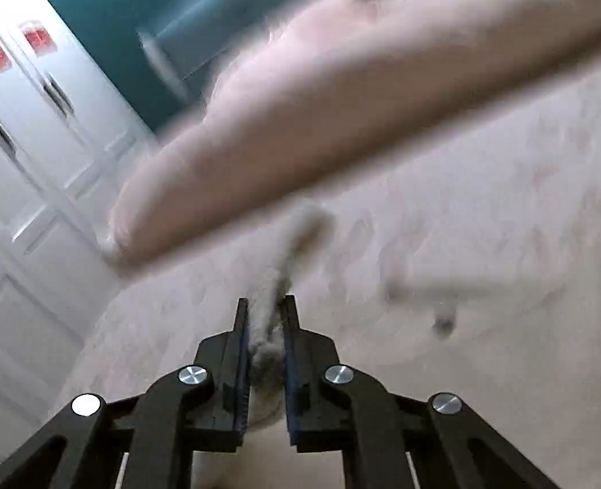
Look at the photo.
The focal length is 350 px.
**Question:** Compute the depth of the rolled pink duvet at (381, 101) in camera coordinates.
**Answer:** 23.5 inches or so.

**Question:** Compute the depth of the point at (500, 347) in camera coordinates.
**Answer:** 10.2 inches or so.

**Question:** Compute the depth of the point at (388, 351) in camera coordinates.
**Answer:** 12.8 inches or so.

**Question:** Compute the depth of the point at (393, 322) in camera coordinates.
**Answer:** 13.7 inches or so.

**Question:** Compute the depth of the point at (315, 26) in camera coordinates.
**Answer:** 36.1 inches or so.

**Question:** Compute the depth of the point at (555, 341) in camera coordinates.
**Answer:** 9.1 inches or so.

